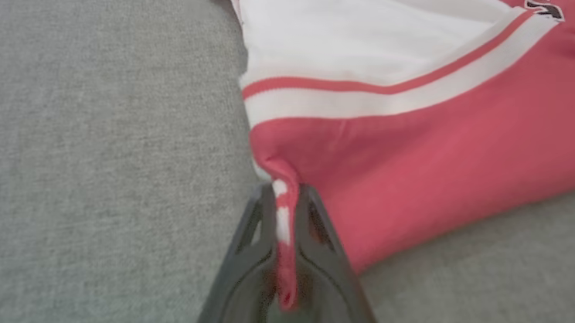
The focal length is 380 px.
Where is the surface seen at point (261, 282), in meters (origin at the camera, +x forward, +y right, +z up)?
(0.073, -0.005, -0.024)

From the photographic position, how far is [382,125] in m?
0.118

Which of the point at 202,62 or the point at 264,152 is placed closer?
the point at 264,152

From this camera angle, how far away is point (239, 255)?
0.078 m

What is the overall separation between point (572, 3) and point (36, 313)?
29.9 cm

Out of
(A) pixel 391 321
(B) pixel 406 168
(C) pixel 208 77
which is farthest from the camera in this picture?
(C) pixel 208 77

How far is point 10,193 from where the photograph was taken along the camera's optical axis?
0.106m

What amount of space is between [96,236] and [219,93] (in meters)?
0.067

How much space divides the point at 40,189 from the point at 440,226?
11.6 centimetres

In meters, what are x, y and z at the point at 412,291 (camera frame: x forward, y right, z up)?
(0.101, 0.034, -0.035)

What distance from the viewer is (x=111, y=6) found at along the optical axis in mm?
179

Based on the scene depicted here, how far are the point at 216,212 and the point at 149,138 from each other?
0.121ft

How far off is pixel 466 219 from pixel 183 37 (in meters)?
0.133

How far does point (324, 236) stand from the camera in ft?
0.276

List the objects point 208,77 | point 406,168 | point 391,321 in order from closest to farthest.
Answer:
point 391,321, point 406,168, point 208,77

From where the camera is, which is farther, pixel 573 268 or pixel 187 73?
pixel 187 73

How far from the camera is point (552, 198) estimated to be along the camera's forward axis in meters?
0.127

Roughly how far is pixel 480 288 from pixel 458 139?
47mm

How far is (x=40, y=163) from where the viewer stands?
0.114 m

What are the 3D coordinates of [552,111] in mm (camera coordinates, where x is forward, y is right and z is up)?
(136, 96, 18)

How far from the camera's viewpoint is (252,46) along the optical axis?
143 millimetres

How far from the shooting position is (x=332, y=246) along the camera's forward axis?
8.0 centimetres
